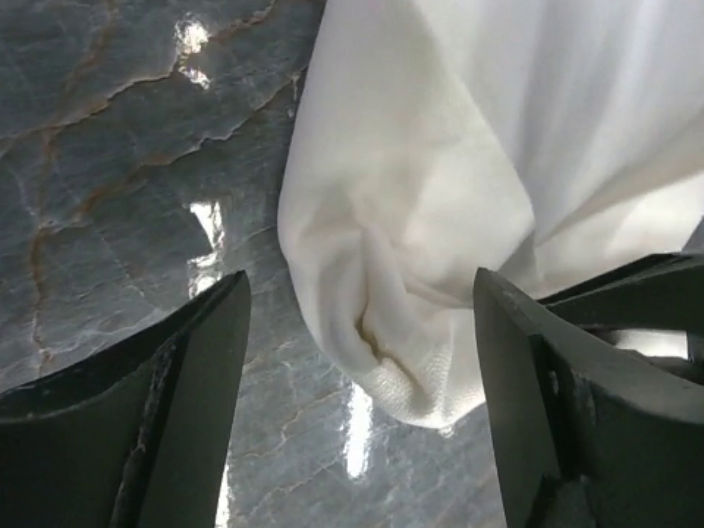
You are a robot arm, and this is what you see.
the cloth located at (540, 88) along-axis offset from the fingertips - 8.7 cm
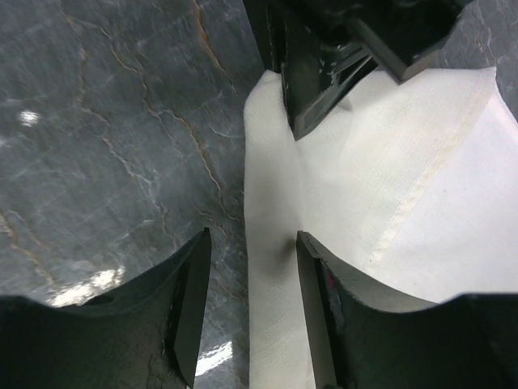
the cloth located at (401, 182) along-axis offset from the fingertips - 5.7 cm
